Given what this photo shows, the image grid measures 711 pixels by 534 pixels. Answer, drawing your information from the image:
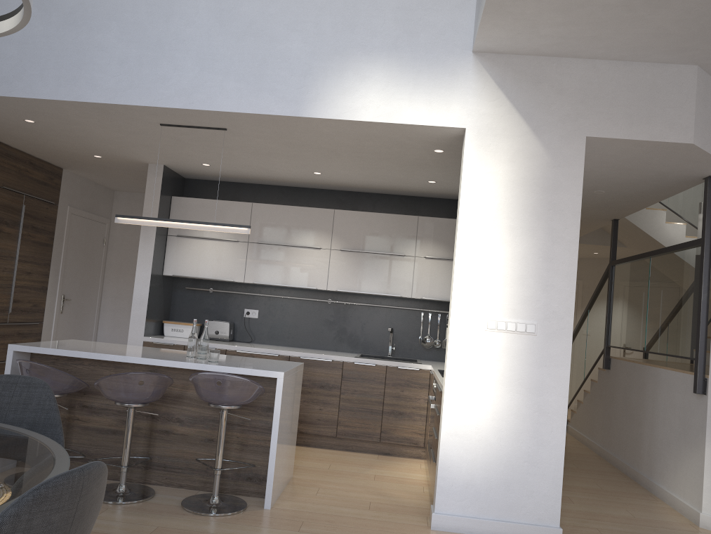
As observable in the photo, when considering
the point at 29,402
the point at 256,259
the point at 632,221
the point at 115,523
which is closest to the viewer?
the point at 29,402

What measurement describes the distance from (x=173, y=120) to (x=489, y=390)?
284 cm

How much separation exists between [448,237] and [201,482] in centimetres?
318

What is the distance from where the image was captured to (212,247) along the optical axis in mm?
6168

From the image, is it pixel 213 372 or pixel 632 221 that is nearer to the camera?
pixel 213 372

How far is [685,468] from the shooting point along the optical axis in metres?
4.66

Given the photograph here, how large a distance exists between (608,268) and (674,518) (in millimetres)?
2862

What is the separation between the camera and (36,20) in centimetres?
425

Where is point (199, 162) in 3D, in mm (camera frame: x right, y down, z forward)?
(-1437, -961, 5741)

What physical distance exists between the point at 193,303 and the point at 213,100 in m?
2.88

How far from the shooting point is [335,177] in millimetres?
5832

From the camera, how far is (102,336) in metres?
7.75

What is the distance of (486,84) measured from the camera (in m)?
3.98

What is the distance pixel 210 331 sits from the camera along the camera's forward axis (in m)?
6.25

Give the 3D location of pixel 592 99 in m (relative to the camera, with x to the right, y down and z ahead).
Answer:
(1.49, -1.06, 3.92)

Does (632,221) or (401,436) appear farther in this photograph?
(632,221)

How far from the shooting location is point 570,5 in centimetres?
332

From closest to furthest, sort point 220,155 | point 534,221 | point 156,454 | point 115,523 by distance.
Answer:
1. point 115,523
2. point 534,221
3. point 156,454
4. point 220,155

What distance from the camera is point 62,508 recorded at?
50.0 inches

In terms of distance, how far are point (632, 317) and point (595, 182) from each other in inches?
62.5

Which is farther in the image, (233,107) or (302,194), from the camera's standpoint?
(302,194)

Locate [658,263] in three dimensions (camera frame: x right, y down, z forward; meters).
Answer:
(2.63, -0.03, 5.41)

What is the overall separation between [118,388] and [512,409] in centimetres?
240
